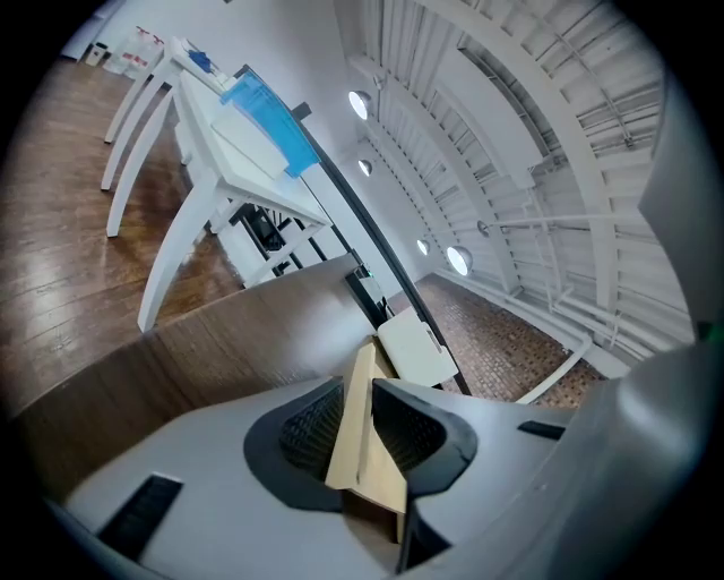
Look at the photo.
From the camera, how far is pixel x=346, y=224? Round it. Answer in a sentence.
Looking through the camera, pixel x=346, y=224 is about 207 inches away.
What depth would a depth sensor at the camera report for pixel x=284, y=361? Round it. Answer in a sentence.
The depth at pixel x=284, y=361 is 6 inches.
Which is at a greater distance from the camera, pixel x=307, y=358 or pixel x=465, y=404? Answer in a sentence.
Between pixel x=307, y=358 and pixel x=465, y=404, the more distant from the lens is pixel x=307, y=358.
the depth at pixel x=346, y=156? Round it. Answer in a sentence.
Pixel x=346, y=156 sits 186 inches from the camera.
